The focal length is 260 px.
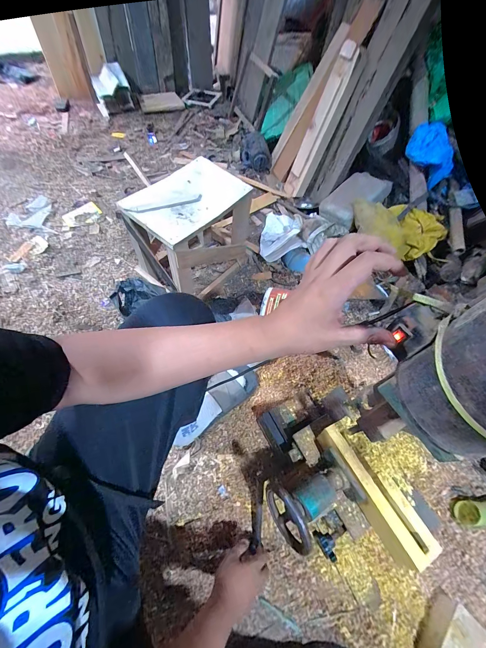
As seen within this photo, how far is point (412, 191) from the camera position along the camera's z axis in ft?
3.71

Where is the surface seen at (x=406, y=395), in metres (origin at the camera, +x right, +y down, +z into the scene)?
(0.171, 0.075, 0.273)

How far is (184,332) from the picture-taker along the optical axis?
31.2 centimetres

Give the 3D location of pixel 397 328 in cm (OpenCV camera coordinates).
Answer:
(16.5, 0.5, 27.9)

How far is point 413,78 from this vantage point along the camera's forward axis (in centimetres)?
103.2

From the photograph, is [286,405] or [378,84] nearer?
[286,405]

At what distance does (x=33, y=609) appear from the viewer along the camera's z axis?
0.17 m

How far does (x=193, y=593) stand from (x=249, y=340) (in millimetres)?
697

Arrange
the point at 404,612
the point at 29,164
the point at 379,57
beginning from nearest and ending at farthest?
the point at 404,612 < the point at 379,57 < the point at 29,164

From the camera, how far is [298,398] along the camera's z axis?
723mm

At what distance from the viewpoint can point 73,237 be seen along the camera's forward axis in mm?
1094

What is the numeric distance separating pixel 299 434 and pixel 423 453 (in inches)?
13.51

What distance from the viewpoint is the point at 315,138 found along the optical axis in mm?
1292

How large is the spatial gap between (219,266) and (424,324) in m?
0.91

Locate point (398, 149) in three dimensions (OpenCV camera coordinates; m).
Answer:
(0.715, -0.804, 1.201)

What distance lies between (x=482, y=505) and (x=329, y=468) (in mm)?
451

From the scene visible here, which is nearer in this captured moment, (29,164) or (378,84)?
(378,84)

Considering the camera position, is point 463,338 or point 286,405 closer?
point 463,338

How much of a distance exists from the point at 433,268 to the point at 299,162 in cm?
85.2

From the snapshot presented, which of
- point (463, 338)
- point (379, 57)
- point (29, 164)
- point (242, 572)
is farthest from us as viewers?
point (29, 164)

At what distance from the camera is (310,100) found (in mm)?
1344

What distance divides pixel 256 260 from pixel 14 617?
1087 millimetres

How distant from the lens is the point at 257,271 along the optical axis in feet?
3.74
